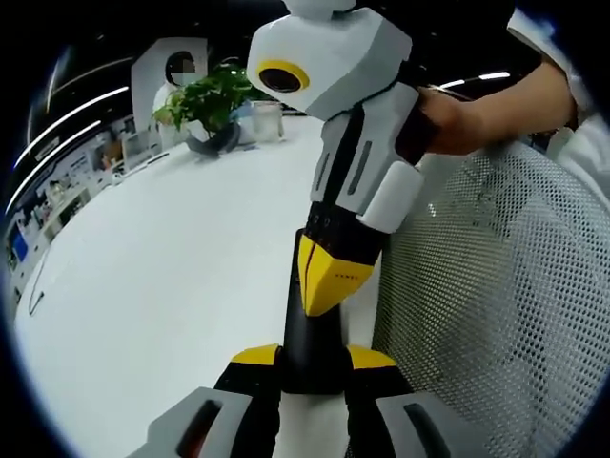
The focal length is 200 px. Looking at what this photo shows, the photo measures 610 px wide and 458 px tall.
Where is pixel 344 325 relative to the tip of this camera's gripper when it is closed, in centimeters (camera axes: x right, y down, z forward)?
(2.4, 0.9, 1.4)

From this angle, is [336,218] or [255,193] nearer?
[336,218]

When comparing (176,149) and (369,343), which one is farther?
(176,149)

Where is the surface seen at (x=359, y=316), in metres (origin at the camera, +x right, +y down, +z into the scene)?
(0.033, 0.054, 0.143)

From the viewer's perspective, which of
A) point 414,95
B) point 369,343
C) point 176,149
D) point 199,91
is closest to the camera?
point 414,95

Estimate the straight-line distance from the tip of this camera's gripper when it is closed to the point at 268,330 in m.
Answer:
0.038

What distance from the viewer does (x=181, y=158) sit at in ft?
1.796

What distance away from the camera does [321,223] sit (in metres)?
0.104

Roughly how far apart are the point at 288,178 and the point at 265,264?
202mm

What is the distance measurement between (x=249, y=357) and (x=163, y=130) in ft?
9.349

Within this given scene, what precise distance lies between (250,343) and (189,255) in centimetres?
13.2

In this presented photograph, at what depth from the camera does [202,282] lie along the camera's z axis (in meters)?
0.170

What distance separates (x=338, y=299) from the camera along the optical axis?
105 mm

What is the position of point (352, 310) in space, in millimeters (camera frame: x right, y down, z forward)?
(28, 51, 148)

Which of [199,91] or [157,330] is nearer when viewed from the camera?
[157,330]

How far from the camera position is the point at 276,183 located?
32.5 cm

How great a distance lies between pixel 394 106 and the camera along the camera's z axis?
63 mm

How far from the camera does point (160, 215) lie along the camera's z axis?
0.879 ft

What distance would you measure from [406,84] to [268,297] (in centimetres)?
17.1

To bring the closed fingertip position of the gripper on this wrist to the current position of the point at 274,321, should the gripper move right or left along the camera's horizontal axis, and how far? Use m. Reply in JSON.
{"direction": "left", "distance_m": 0.028}

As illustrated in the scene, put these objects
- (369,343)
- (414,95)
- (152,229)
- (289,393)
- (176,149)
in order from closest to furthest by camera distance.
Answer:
(414,95)
(289,393)
(369,343)
(152,229)
(176,149)

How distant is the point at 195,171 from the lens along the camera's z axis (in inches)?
16.30

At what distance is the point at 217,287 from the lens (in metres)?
0.167

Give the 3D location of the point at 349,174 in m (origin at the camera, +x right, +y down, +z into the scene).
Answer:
(0.016, -0.032, 0.088)

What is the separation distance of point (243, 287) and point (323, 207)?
10.7 cm

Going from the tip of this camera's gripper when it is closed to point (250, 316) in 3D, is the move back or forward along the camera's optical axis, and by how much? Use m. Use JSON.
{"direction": "forward", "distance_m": 0.023}
